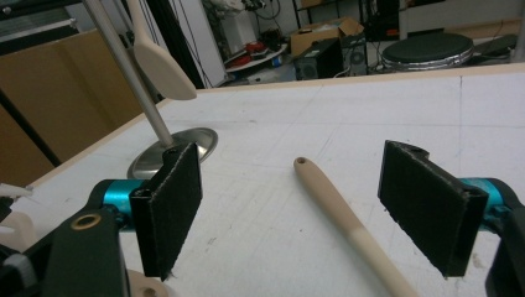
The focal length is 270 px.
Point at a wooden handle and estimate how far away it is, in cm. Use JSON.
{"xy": [323, 192], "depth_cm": 23.4}
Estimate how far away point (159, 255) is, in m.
0.07
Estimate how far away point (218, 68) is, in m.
2.72
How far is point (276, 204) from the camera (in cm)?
26.3
